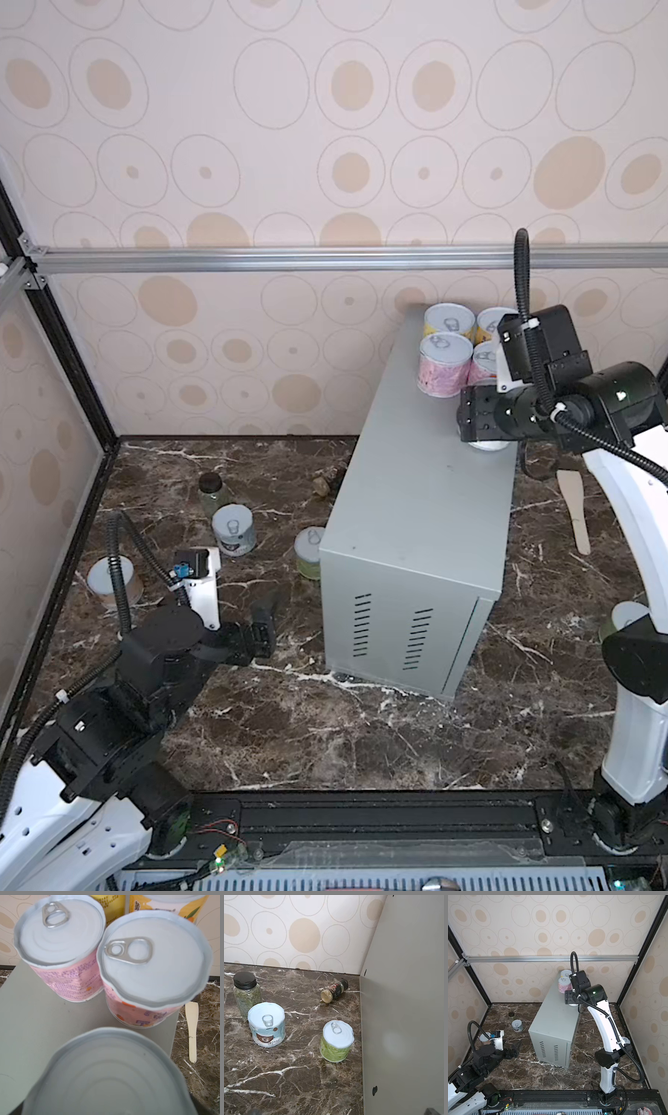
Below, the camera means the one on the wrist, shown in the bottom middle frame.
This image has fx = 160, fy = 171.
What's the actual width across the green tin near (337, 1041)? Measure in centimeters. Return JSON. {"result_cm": 6.8}
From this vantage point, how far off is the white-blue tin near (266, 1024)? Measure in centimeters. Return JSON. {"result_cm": 33.9}
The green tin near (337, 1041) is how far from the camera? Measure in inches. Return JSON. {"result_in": 14.0}
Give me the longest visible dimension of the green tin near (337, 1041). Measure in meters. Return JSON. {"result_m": 0.095}
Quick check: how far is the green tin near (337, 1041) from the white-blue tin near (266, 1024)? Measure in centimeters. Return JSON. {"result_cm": 15.3}
